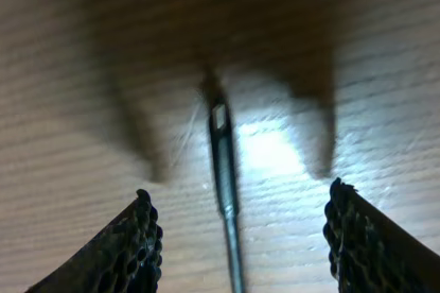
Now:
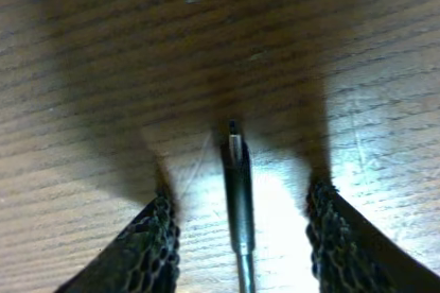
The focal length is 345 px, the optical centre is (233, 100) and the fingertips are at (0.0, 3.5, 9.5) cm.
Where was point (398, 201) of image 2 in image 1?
[375, 173]
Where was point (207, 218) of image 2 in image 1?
[197, 186]
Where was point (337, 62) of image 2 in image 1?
[315, 43]
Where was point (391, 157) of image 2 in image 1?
[367, 132]
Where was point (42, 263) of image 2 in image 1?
[48, 226]
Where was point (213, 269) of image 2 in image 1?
[204, 235]
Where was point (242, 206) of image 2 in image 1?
[225, 176]
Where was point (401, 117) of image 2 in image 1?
[374, 94]
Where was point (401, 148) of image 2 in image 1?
[376, 123]
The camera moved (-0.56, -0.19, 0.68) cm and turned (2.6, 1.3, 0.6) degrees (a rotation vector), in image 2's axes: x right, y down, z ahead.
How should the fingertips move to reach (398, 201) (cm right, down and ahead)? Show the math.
Match in image 1: (375, 173)
Lens distortion: small
Corrected for the turn = (375, 173) rotated by (-2.6, -1.3, -0.6) degrees = (368, 187)
Disparity in x = 368 - 398 = -30 px
Pixels from centre = 368 - 233 = 135 px
Depth = (focal length · move right - pixels from centre · move ahead) / disparity = (345 · (-0.56) - 135 · 0.68) / (-30) = (-193.2 - 91.8) / (-30) = -285 / (-30) = 9.5 cm
Right of the camera = (x - centre x) · depth / focal length = (398 - 233) · 9.5 / 345 = 4.5 cm
Down from the camera = (y - centre y) · depth / focal length = (201 - 100) · 9.5 / 345 = 2.8 cm
From the fingertips = (right, down, depth) - fingertips = (4.5, 2.8, 9.5) - (0.0, 3.5, 9.5) = (4.5, -0.7, 0.0) cm
Between the fingers? maybe
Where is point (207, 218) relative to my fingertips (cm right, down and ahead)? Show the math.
Match in image 1: (197, 186)
Lens distortion: small
Corrected for the turn = (197, 186) rotated by (-2.6, -1.3, -0.6) degrees = (190, 204)
Disparity in x = 190 - 207 = -17 px
Pixels from centre = 190 - 233 = -43 px
Depth = (focal length · move right - pixels from centre · move ahead) / disparity = (345 · (-0.56) - (-43) · 0.68) / (-17) = (-193.2 - (-29.24)) / (-17) = -163.96 / (-17) = 9.6 cm
Right of the camera = (x - centre x) · depth / focal length = (207 - 233) · 9.6 / 345 = -0.7 cm
Down from the camera = (y - centre y) · depth / focal length = (218 - 100) · 9.6 / 345 = 3.3 cm
From the fingertips = (right, down, depth) - fingertips = (-0.7, 3.3, 9.6) - (0.0, 3.5, 9.5) = (-0.7, -0.2, 0.1) cm
Between the fingers? yes
